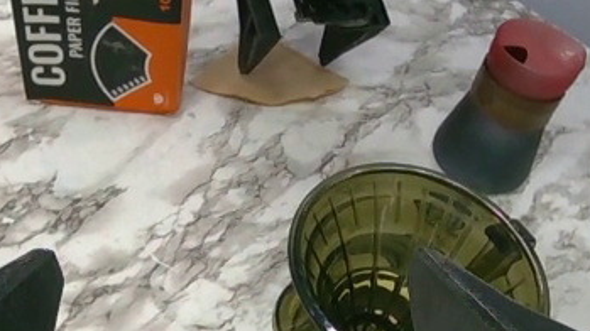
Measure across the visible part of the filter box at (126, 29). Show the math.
Actual span ~ 13.7 cm
Edge pixels: (16, 29), (188, 29)
Span in the image = 188 - 16 = 172 px
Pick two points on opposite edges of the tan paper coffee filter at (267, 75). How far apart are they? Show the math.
Actual span ~ 13.7 cm
Edge pixels: (193, 81), (329, 71)
Span in the image = sqrt((329 - 193)**2 + (81 - 71)**2) = 136 px
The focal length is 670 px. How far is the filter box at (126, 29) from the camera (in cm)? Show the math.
Depth = focal length * actual span / span in the image = 670 * 13.7 / 172 = 53.4 cm
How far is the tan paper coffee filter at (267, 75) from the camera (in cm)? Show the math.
Depth = focal length * actual span / span in the image = 670 * 13.7 / 136 = 67.5 cm
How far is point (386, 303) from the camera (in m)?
0.319
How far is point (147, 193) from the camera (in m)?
0.533
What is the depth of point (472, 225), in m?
0.295
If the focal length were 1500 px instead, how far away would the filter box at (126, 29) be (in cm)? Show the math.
Depth = focal length * actual span / span in the image = 1500 * 13.7 / 172 = 119.5 cm
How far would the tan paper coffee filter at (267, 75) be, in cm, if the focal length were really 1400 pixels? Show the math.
Depth = focal length * actual span / span in the image = 1400 * 13.7 / 136 = 141.0 cm
